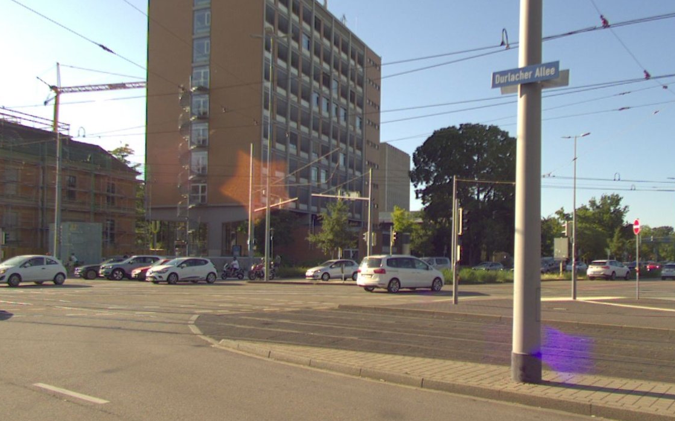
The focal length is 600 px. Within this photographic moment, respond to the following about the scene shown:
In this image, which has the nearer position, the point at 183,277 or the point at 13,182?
the point at 183,277

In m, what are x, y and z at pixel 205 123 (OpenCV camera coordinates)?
(-16.95, -10.81, 77.80)

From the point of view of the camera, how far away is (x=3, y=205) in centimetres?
5483

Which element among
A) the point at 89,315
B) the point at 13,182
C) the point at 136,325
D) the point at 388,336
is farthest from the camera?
the point at 13,182

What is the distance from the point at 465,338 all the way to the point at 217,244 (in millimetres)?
66079

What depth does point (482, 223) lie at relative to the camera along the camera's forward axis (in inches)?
3000

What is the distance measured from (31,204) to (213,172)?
76.2 ft

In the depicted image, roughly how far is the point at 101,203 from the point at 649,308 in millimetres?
59154

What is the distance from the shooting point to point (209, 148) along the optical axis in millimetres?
77254

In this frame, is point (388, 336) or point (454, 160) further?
point (454, 160)

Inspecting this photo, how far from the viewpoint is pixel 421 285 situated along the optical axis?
28228 millimetres

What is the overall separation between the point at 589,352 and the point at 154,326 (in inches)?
368

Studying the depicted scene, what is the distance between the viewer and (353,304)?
824 inches

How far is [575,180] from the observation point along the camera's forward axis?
173 feet

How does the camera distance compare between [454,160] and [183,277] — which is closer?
[183,277]

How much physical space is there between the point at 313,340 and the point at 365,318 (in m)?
4.74

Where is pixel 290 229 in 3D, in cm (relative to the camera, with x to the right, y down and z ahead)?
(-558, 226, 7212)

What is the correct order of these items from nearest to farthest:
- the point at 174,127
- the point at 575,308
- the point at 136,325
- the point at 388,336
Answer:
the point at 388,336, the point at 136,325, the point at 575,308, the point at 174,127

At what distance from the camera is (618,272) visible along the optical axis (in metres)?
48.6

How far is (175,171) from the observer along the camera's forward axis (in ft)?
260

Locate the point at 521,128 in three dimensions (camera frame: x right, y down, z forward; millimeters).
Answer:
(2275, -979, 7527)

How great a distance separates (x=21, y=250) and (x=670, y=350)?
5409 centimetres

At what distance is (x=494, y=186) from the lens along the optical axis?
261ft
